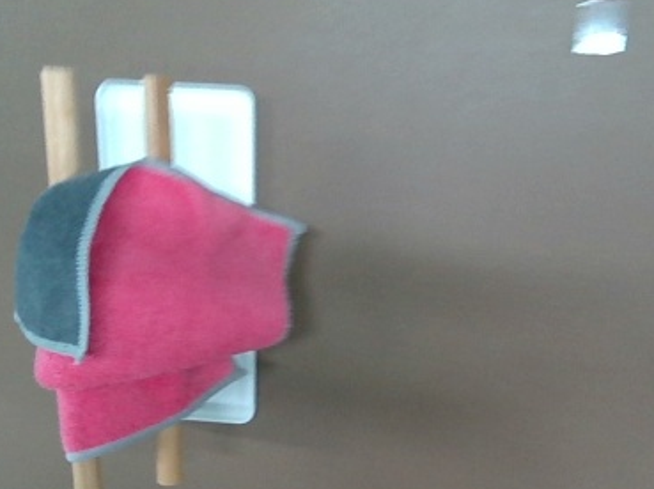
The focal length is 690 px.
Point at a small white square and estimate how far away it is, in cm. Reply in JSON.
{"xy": [603, 20], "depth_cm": 43.0}
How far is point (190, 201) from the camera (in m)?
0.378
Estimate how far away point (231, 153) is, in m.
0.461
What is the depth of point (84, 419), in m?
0.375
